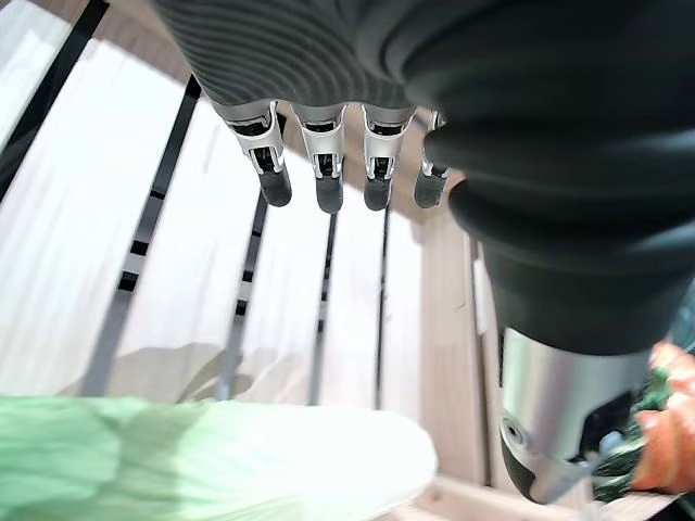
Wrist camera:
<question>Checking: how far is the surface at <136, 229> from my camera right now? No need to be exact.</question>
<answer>0.24m.</answer>
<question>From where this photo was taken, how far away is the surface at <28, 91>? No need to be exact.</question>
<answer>0.21m.</answer>
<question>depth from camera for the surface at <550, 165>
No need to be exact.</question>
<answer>0.05m.</answer>
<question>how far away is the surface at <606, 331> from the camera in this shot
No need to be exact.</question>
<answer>0.06m.</answer>
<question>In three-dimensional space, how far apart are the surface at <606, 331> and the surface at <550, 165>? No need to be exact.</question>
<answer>0.03m.</answer>
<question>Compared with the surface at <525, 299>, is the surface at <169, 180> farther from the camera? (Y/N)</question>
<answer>Y.</answer>
